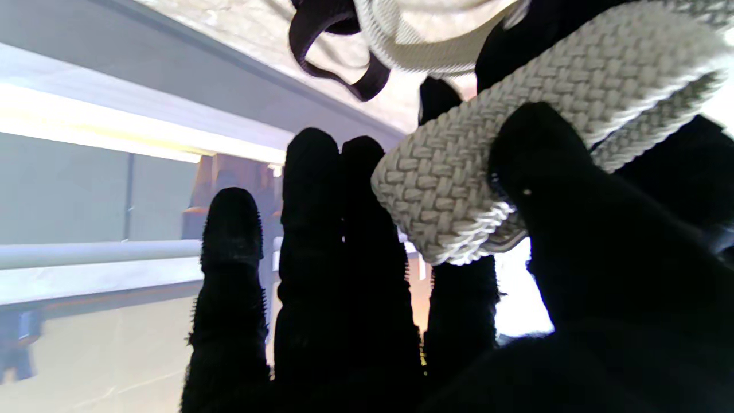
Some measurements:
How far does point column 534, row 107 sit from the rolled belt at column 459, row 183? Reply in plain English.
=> ~0.028 metres
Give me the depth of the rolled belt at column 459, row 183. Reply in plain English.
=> 0.081 metres, roughly.
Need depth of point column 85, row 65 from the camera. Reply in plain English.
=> Depth: 0.280 metres.
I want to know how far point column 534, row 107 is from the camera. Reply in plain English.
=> Point column 534, row 107 sits about 0.082 metres away.
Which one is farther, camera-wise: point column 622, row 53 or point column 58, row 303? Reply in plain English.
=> Point column 58, row 303 is further away.
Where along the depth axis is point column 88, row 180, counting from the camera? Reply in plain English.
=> It's 0.277 metres away.
